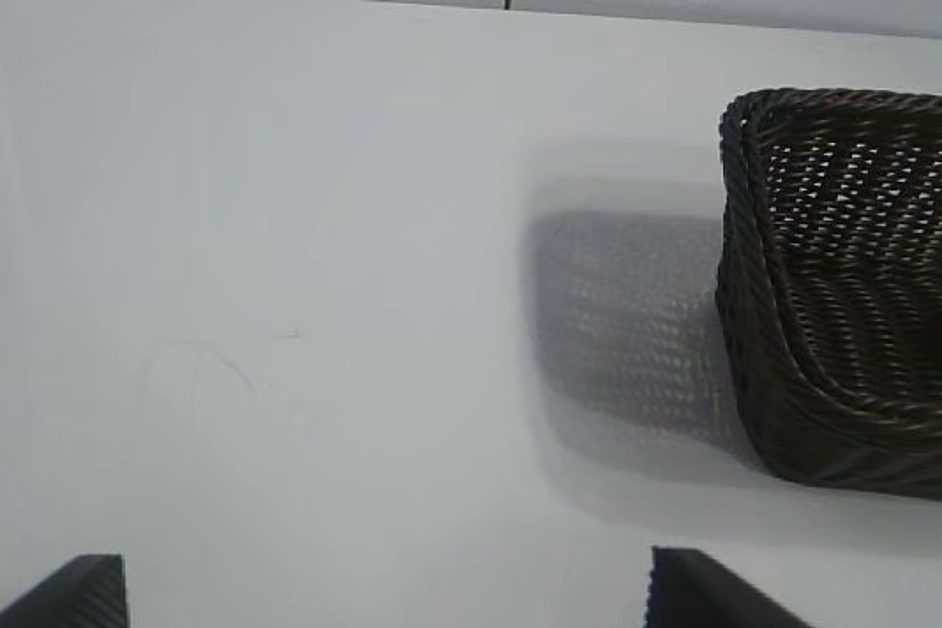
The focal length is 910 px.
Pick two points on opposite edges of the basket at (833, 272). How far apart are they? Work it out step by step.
True size: about 18.8 cm
Opposite edges: (832, 90), (832, 485)
Size in the image = 485 - 90 = 395 px
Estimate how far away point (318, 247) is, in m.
0.500
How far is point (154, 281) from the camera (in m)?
0.478
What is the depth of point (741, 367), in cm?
43.0
